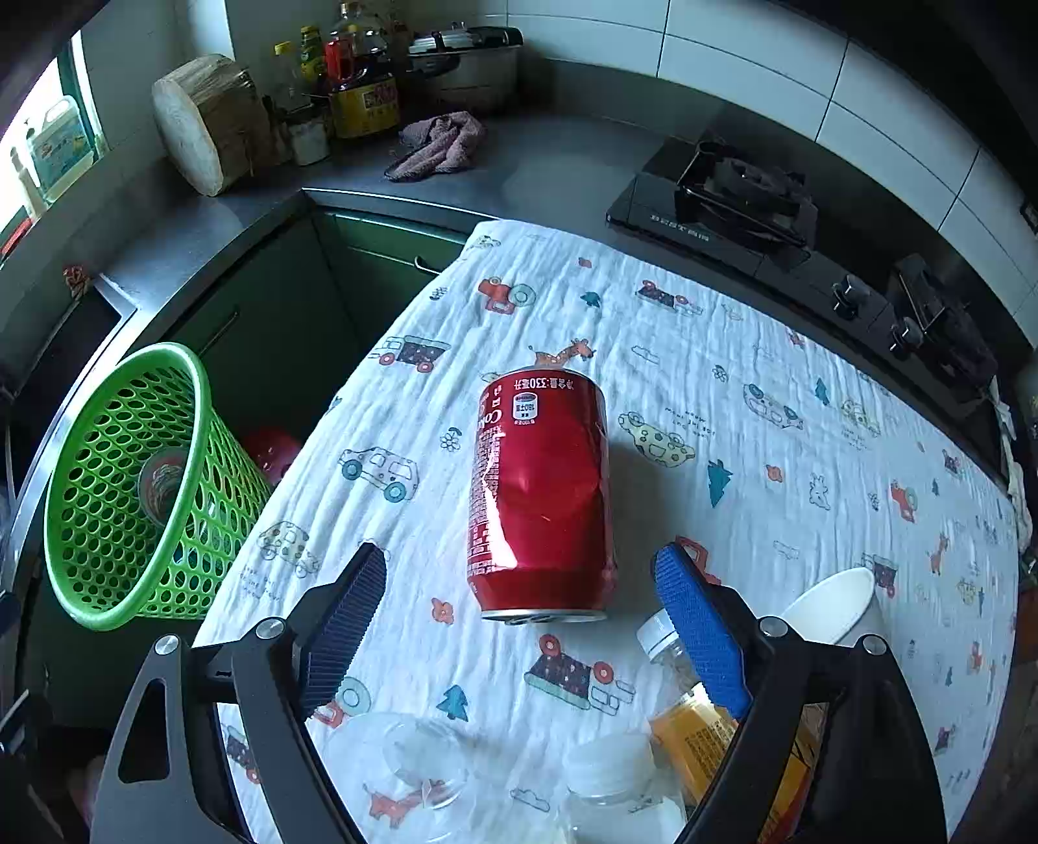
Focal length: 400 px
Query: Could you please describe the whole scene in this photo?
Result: A dented red drink can stands on a white cloth printed with vehicles, animals and trees, with the two blue-padded fingers of a gripper in front of it. Clear bottles and a white cup are also on the cloth, and a bright green perforated basket is to the left. Behind them is a kitchen counter with a gas stove, bottles, a round wooden block and a crumpled cloth.
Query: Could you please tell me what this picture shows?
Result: It shows a gripper reaching towards a red drink can on a patterned cloth in a kitchen.
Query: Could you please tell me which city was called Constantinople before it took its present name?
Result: Istanbul, in Turkey, was formerly called Constantinople.
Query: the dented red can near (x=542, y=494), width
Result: 5.8 centimetres
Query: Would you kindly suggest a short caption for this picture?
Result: Gripper facing a kitchen table
